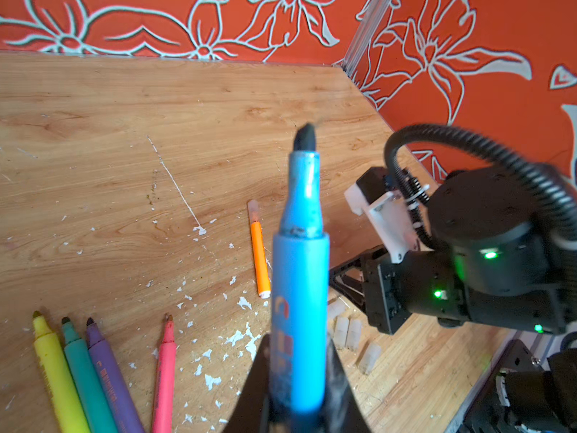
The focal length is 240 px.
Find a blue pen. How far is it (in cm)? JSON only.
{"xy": [300, 280], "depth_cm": 5.7}
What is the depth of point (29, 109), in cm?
33.4
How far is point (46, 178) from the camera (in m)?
0.297
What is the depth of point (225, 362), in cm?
26.3
